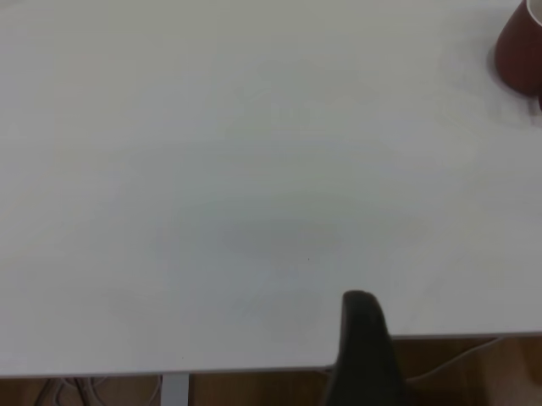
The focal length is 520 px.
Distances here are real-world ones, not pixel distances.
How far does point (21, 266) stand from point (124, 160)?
138 mm

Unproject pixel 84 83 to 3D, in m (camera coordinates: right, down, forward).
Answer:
(-0.210, -0.138, 0.572)

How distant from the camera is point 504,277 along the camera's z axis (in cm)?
47.6

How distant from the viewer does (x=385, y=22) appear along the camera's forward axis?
61.1cm

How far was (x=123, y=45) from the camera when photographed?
596 millimetres

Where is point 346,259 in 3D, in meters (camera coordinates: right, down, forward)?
(0.065, 0.047, 0.483)

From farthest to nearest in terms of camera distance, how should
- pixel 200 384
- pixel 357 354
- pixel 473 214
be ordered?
1. pixel 200 384
2. pixel 473 214
3. pixel 357 354

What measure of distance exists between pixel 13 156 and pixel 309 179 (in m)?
0.300

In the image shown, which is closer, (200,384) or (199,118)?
(199,118)

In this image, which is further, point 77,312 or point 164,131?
point 164,131

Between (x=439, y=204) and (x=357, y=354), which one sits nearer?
(x=357, y=354)

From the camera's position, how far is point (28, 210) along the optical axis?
0.503 meters

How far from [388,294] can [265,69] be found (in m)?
0.283

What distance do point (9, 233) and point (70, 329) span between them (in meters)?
0.116

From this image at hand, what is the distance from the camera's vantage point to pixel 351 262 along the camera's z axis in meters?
0.482

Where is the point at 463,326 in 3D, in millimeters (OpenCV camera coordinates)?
(163, 103, 457)

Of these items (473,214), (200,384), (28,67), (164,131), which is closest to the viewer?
(473,214)

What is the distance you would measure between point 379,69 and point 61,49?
359mm

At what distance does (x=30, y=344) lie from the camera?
1.473 ft

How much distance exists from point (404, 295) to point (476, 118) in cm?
21.6

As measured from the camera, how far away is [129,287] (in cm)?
47.1

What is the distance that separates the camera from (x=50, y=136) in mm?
541

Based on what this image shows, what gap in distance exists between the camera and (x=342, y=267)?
47.9cm
